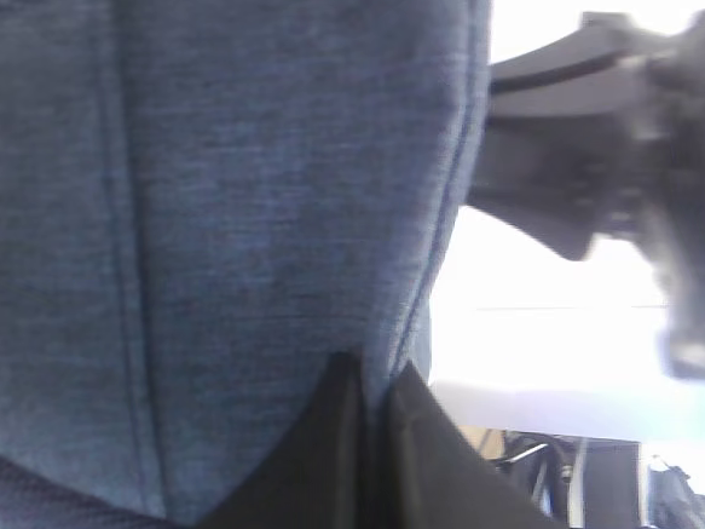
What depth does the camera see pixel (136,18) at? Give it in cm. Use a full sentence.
The camera sees pixel (136,18) at a depth of 12.0 cm.
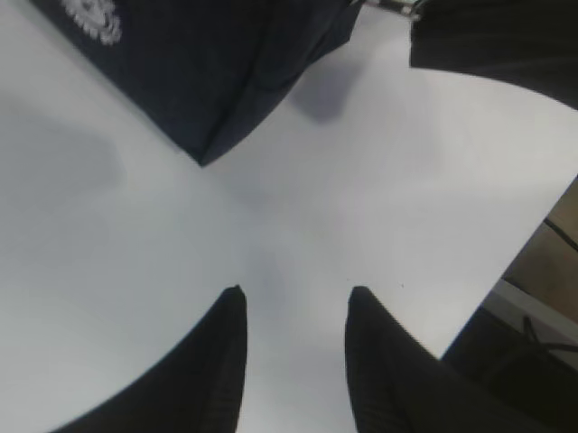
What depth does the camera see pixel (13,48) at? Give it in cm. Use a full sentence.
The camera sees pixel (13,48) at a depth of 23.0 cm.
